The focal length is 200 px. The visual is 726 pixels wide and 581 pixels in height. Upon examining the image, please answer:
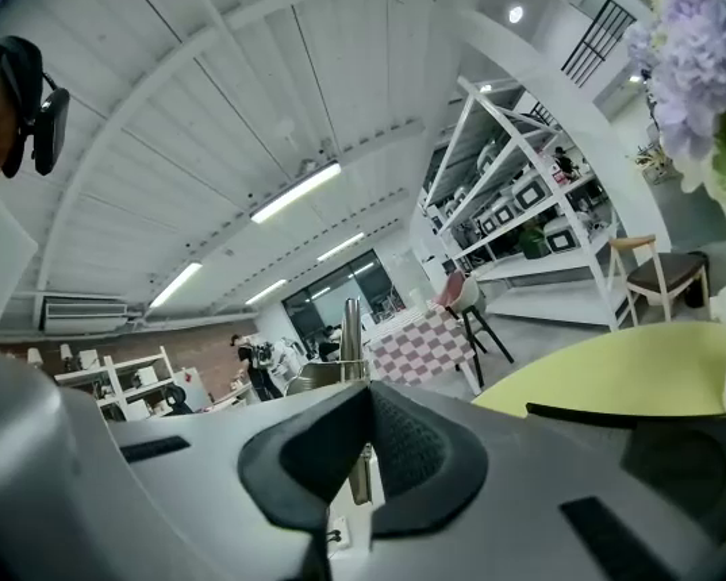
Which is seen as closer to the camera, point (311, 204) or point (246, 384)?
point (311, 204)

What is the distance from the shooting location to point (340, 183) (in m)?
3.146

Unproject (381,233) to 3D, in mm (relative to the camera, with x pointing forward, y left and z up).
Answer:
(5382, -510, 1559)

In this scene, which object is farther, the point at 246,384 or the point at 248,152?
the point at 246,384

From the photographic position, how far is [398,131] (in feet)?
7.811

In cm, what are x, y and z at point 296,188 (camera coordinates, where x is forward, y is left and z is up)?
(215.4, 77.4, 117.7)

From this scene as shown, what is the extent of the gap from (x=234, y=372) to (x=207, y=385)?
0.954 meters

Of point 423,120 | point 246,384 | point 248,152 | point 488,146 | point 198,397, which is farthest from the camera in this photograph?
point 246,384

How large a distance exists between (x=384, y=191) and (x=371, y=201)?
1.276 feet

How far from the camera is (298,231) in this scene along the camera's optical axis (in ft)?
12.991

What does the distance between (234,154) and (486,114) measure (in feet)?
7.758

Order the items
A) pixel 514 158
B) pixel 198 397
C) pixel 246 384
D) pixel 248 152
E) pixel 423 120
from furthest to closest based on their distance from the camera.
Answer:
pixel 246 384 > pixel 198 397 > pixel 423 120 > pixel 248 152 > pixel 514 158

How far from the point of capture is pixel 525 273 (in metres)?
1.469

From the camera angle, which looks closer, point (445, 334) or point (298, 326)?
point (445, 334)

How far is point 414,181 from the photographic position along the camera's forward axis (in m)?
3.874

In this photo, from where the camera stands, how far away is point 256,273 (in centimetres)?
464.4

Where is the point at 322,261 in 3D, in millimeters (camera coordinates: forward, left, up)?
(5045, 1022, 727)

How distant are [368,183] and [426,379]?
3432mm

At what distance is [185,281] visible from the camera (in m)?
3.115

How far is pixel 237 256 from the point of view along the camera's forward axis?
3.478 meters

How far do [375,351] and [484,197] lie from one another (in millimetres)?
2039

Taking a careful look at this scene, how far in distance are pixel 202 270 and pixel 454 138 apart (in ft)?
13.826

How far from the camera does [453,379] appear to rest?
1.829 m
